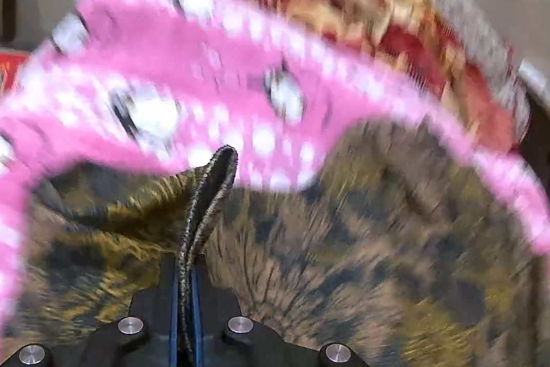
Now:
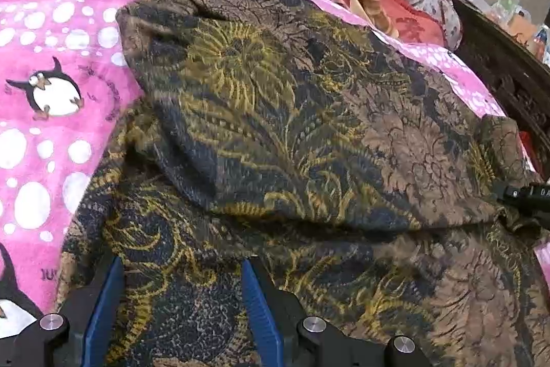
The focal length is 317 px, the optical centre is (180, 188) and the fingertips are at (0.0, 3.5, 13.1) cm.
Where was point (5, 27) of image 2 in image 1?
[197, 140]
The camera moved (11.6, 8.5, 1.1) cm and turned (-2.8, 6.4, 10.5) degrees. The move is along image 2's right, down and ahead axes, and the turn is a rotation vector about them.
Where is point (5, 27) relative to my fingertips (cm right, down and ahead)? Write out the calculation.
Same point in image 1: (197, 140)
Lens distortion: too large to triangulate
Depth ≈ 19.0 cm
Right of the camera ≈ -13.3 cm
Down from the camera ≈ -12.2 cm
Offset = (right, down, depth) - fingertips = (-13.3, -12.2, 19.0) - (0.0, 3.5, 13.1) = (-13.3, -15.7, 5.9) cm
Would the fingertips close on that exact spot? no
